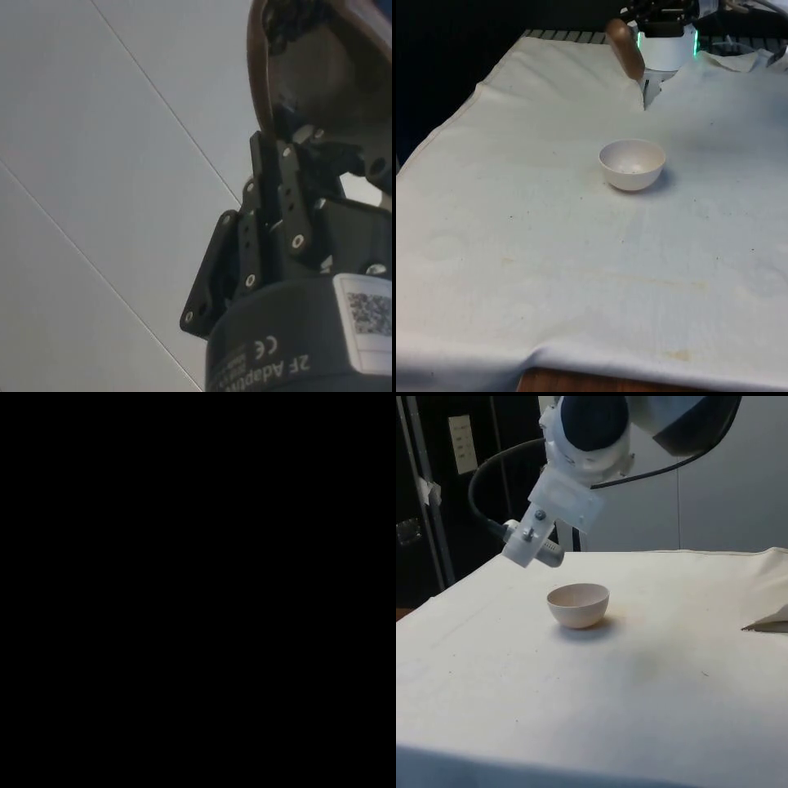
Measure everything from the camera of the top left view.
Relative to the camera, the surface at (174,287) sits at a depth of 1.30m.
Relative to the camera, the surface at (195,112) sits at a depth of 1.20m.
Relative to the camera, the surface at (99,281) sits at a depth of 1.31m.
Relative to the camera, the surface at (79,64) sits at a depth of 1.17m.
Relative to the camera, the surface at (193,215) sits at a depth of 1.25m.
